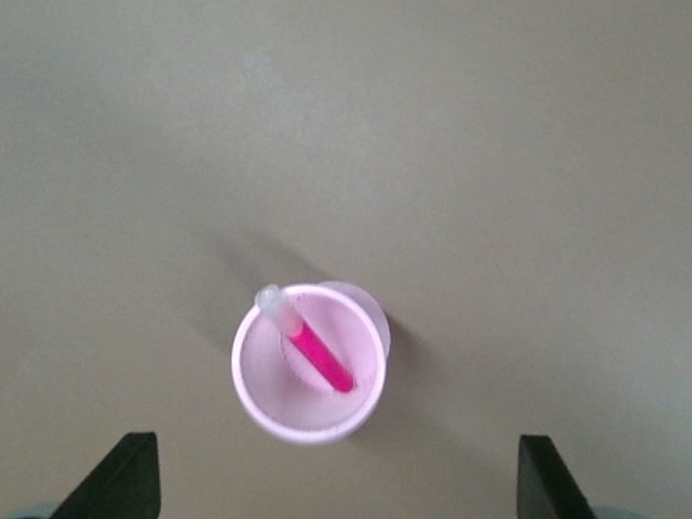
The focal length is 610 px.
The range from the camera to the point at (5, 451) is 47.8 centimetres.
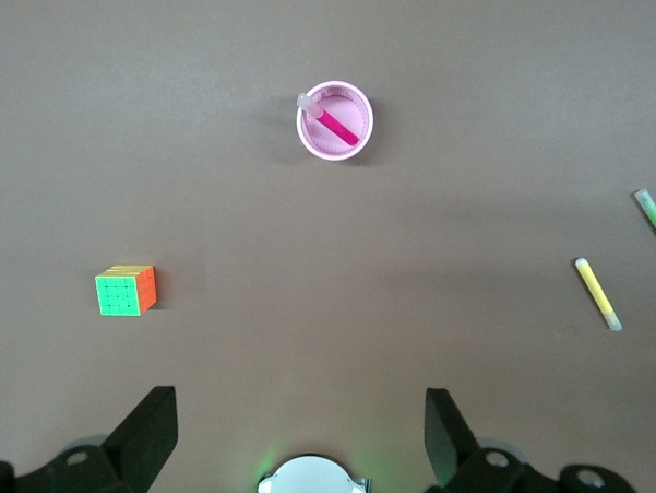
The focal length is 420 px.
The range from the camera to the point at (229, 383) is 68.5 centimetres.
